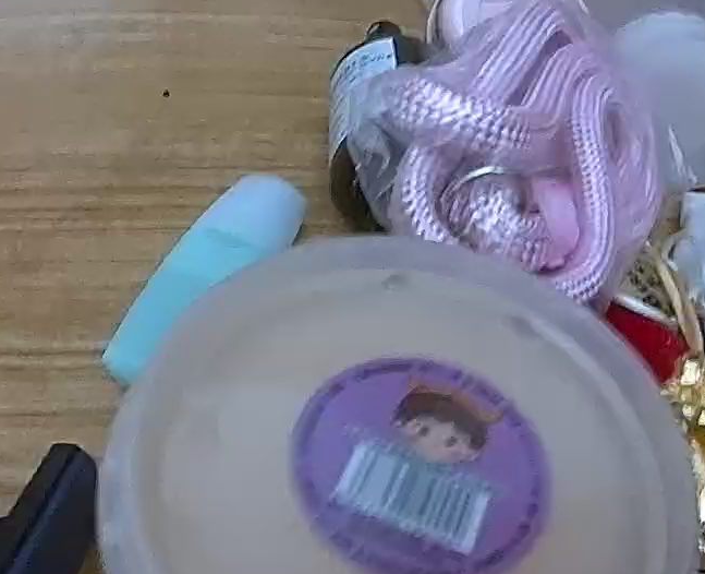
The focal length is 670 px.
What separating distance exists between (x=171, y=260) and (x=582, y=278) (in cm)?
9.3

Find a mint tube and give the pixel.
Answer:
(202, 271)

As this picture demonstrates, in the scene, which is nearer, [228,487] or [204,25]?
[228,487]

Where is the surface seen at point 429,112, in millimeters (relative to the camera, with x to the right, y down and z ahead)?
(16, -35, 131)

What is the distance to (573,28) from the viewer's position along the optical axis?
0.584 ft

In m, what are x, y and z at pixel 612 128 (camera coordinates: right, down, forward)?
(0.073, -0.044, 0.175)

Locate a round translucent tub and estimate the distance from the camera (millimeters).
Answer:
(400, 510), 76 millimeters

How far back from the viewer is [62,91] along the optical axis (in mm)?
215

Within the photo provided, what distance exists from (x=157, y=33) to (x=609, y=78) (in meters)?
0.178

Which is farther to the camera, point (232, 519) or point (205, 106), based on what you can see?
point (205, 106)

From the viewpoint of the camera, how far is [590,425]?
0.087 metres

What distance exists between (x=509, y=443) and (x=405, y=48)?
0.458 ft

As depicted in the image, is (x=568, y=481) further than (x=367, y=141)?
No

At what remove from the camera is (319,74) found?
0.249 metres

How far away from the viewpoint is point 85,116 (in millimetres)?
207

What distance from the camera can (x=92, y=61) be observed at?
23.2 centimetres

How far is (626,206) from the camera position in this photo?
0.544ft

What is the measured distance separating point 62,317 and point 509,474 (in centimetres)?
11.3

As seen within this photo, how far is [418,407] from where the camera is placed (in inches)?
3.35
